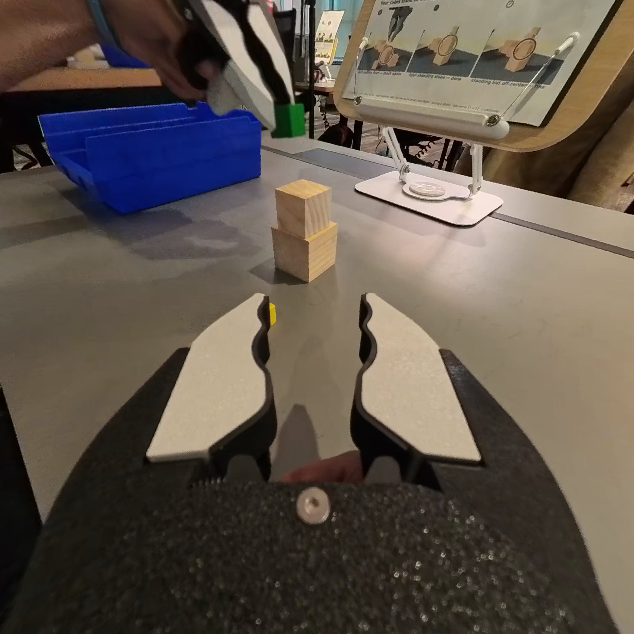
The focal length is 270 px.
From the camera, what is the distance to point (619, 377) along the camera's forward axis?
0.716ft

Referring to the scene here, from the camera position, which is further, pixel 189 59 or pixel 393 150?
pixel 393 150

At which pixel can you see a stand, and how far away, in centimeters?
(431,199), 46.5 centimeters

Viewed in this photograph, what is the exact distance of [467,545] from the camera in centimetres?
4.5

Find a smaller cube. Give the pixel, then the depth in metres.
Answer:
(302, 207), 0.248 metres

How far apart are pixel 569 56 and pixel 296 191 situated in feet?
1.02

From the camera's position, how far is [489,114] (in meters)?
0.30

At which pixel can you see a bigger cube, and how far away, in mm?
(304, 253), 278 mm

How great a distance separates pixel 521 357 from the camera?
0.760ft

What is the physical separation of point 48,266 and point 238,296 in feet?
0.76

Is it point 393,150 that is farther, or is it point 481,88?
point 393,150

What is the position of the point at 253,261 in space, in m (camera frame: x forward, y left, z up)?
(0.328, 0.077, 0.067)

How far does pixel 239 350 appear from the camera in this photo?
0.09 m

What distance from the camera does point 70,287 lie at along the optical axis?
0.28 metres

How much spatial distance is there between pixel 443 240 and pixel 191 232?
0.35m

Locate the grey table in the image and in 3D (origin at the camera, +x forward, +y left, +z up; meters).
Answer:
[449, 308], at (0.275, -0.132, 0.009)

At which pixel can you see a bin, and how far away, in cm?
(159, 160), 39.7 cm

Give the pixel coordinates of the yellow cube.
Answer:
(272, 313)

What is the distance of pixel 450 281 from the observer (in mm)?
308

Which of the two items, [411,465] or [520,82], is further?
[520,82]

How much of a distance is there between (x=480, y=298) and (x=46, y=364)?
1.296 feet

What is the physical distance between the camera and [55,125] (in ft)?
1.46

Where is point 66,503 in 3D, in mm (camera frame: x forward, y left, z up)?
(53, 48, -36)
